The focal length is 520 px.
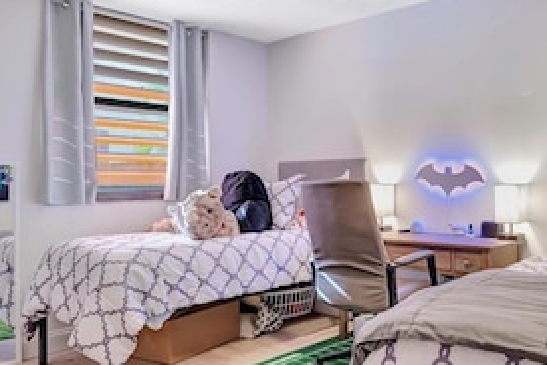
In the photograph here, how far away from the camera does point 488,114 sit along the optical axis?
330 cm

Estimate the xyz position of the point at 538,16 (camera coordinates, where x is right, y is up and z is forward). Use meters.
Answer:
(1.69, 1.06, 3.00)

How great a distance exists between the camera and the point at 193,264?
316cm

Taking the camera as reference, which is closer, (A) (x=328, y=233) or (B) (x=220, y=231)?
(A) (x=328, y=233)

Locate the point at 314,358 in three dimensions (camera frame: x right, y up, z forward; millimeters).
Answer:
(273, -1062, 3136)

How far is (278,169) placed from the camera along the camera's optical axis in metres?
4.94

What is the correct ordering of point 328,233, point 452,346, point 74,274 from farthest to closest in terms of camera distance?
1. point 74,274
2. point 328,233
3. point 452,346

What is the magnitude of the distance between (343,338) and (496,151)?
1624 millimetres

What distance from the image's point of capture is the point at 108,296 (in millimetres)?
2927

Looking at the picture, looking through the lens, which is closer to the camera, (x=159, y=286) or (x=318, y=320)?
(x=159, y=286)

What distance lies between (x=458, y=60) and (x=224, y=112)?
85.2 inches

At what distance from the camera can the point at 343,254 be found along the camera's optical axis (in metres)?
2.67

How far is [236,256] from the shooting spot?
3.37 m

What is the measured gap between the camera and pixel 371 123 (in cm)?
411

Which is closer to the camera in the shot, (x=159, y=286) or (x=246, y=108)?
(x=159, y=286)

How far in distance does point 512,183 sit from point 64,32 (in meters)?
3.17

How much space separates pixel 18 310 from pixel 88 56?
5.68 feet

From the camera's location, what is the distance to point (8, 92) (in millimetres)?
3775

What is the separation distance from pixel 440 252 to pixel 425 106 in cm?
124

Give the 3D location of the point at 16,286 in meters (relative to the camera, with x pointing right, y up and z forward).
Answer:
(-1.55, -0.67, 3.75)

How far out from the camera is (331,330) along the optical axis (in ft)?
12.3

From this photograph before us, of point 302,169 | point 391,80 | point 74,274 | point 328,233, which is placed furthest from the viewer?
point 302,169

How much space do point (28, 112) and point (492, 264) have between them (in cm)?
314
